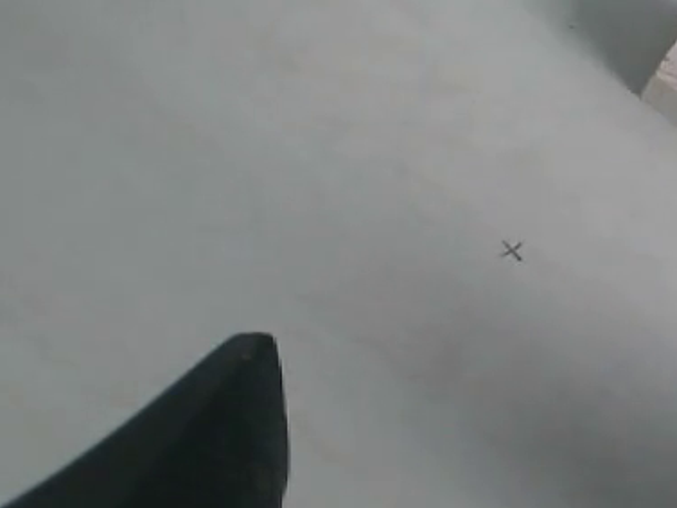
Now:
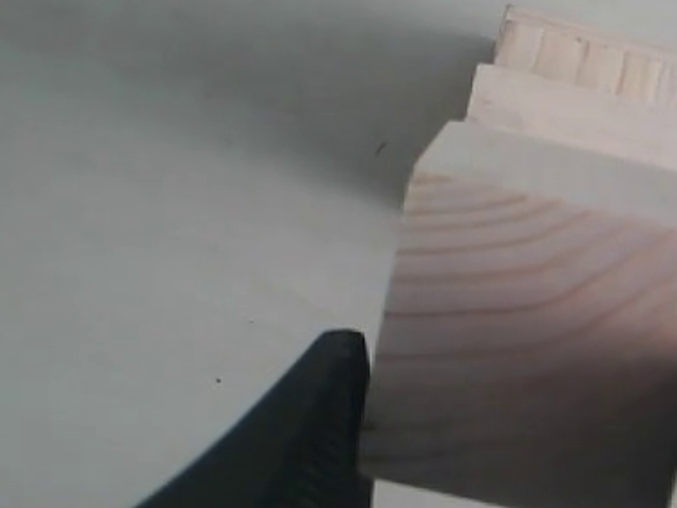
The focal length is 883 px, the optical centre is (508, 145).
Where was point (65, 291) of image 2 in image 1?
out of view
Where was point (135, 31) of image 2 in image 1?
[515, 395]
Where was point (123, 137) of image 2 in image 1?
out of view
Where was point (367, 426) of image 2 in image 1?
on the gripper
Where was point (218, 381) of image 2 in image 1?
out of view
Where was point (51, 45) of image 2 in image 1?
[423, 381]
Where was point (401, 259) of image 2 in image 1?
moved
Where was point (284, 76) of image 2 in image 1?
[659, 502]
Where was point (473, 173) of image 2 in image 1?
moved
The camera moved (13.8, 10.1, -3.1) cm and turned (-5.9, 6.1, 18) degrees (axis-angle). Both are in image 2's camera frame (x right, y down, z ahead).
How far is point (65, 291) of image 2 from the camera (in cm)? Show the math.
Match in image 1: out of view, so can't triangulate
Depth ≈ 34.6 cm
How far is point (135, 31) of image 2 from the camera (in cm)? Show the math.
Match in image 1: (515, 395)
Lens distortion: small
Without the rotation = (515, 395) rotated by (5.9, -6.1, -18) degrees = (485, 301)
Shift in x = 485 - 135 = 350 px
Pixels from centre = 485 - 508 = -23 px
Depth = (focal length × move right - pixels from centre × move ahead) / shift = (883 × 13.8 - (-23) × (-3.1)) / 350 = (12185.4 - 71.3) / 350 = 12114.1 / 350 = 34.6 cm
